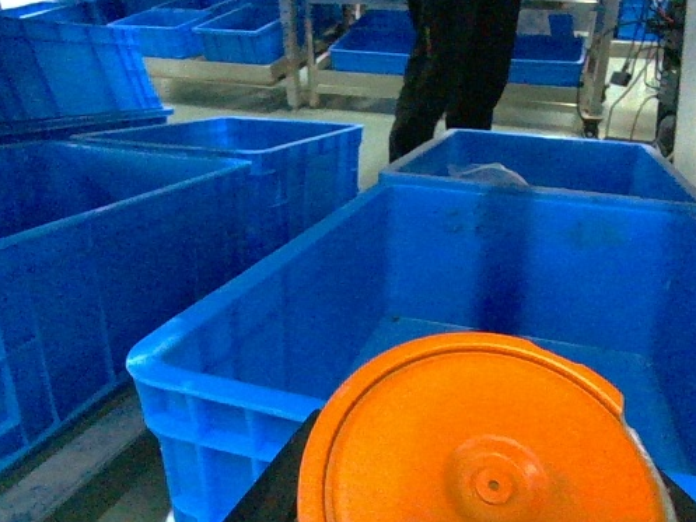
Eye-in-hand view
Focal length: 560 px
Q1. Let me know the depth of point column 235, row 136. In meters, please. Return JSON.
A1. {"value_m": 1.18}

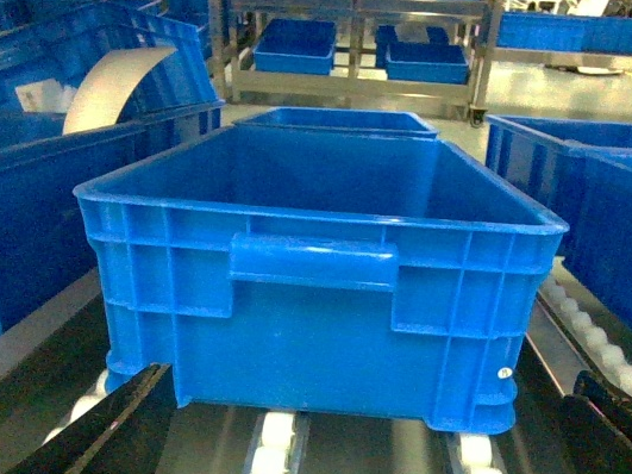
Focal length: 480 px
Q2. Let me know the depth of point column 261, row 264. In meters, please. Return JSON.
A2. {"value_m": 0.29}

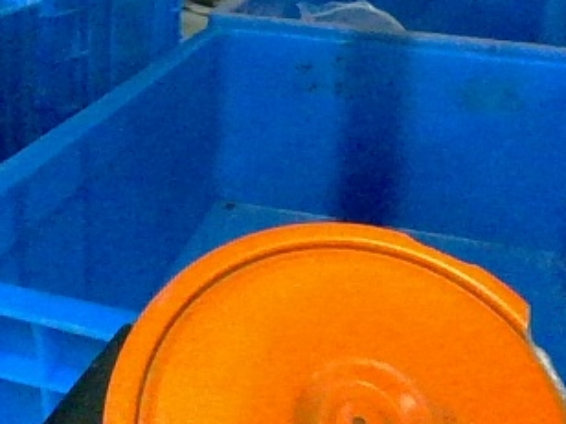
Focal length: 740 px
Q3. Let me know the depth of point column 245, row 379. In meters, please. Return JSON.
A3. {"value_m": 0.07}

